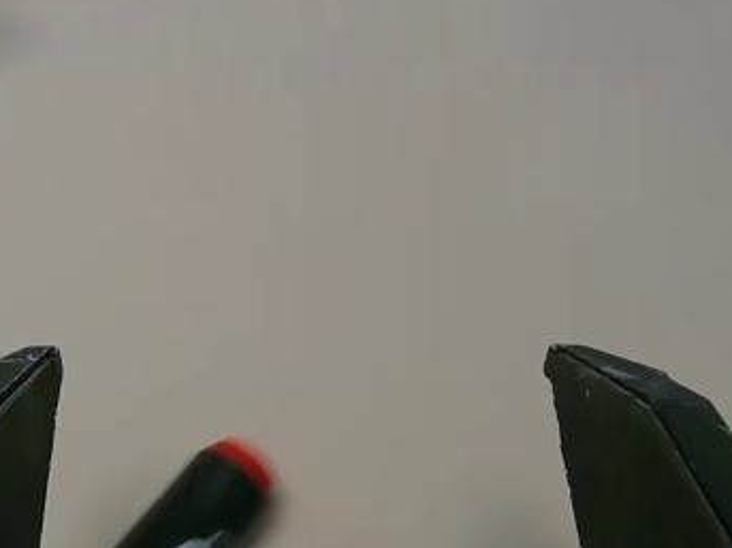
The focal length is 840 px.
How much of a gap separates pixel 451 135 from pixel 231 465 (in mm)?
138

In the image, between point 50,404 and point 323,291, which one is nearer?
point 50,404

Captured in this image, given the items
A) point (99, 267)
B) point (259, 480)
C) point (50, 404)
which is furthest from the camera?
point (99, 267)

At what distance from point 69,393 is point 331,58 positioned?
14.6 centimetres

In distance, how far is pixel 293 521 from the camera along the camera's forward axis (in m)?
0.171

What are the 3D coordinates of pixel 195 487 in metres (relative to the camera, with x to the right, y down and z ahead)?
(-0.034, 0.042, 0.161)

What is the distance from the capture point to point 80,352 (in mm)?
180

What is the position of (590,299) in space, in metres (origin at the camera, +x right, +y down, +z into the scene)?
(0.059, 0.007, 0.238)

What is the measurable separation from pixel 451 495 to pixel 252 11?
0.562 feet

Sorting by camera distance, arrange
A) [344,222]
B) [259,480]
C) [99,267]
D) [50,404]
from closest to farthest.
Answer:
1. [50,404]
2. [259,480]
3. [99,267]
4. [344,222]

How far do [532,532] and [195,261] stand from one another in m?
0.100

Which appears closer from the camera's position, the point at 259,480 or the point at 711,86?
the point at 259,480

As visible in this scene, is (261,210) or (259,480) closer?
(259,480)

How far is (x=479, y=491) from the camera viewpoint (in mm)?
189

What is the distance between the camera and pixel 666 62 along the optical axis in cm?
32.9

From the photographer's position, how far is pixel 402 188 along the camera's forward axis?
0.801ft

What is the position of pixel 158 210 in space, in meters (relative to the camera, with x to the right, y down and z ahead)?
(-0.053, -0.016, 0.213)

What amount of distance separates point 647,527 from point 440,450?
0.315 ft

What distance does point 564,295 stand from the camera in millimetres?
236

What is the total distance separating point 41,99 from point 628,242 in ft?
0.565

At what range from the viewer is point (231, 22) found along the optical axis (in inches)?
10.63

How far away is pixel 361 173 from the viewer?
24.3 cm

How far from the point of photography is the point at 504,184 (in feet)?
0.847
